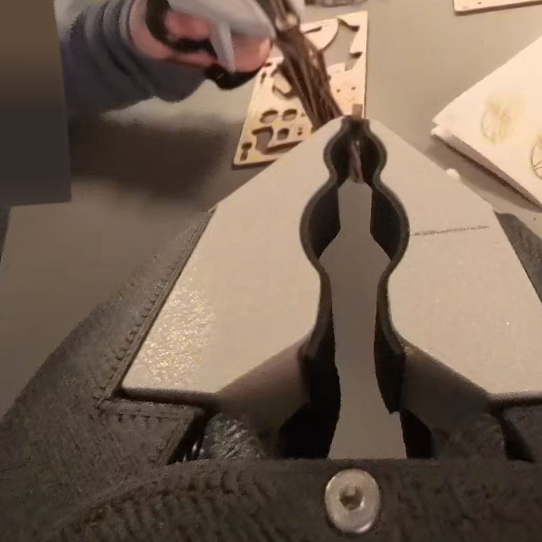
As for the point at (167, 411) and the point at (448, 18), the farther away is the point at (448, 18).
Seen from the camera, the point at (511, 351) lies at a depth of 6.9cm.
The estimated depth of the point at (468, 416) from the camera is 6.7cm.
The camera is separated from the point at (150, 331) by 8.1cm.
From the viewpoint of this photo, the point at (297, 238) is 9.1cm away.
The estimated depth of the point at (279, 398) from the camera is 7.7cm.
